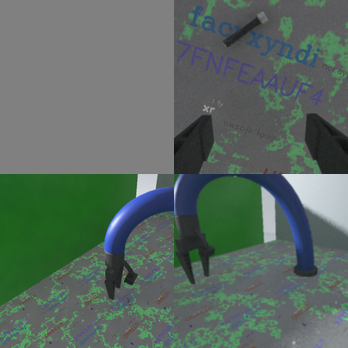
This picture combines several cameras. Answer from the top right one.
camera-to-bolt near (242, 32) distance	4 inches
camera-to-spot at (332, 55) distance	5 inches
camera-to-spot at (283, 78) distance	5 inches
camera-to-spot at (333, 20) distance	5 inches
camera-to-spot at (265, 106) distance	5 inches
